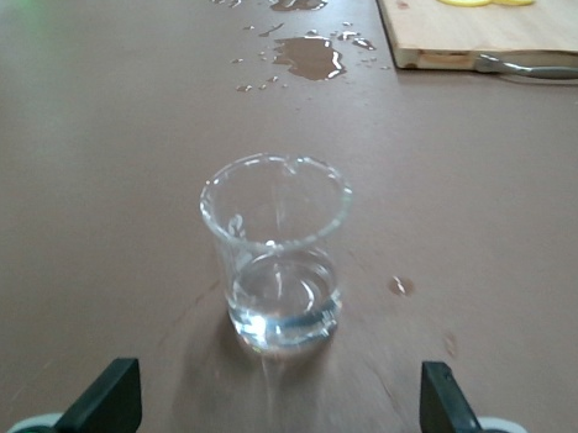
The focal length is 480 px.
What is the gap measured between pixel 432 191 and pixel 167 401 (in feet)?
0.535

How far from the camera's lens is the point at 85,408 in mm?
124

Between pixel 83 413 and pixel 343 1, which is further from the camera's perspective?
pixel 343 1

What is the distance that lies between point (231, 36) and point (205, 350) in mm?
342

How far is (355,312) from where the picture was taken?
19.2 centimetres

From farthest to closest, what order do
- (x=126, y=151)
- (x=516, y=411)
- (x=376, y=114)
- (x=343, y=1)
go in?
(x=343, y=1)
(x=376, y=114)
(x=126, y=151)
(x=516, y=411)

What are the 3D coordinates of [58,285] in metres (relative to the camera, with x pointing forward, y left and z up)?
(0.210, 0.098, -0.029)

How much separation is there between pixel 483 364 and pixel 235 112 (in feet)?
0.739

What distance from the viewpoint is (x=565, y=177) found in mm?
256

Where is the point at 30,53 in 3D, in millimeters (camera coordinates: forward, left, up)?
(421, 225, 142)

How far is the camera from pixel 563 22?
405mm

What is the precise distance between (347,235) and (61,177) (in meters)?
0.165

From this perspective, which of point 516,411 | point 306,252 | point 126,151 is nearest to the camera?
point 516,411

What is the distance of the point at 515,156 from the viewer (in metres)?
0.274

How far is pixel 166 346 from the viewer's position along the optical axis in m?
0.184

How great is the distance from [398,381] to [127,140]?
22.0cm

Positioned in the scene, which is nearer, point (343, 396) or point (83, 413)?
point (83, 413)

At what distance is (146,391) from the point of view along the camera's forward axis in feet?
0.558

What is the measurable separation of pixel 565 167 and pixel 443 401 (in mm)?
199

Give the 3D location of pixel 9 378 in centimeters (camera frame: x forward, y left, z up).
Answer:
(17.7, 9.9, -5.7)

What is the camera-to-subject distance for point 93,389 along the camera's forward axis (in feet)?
0.437

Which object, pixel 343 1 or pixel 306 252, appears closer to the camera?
pixel 306 252

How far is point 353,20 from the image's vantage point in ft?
1.544
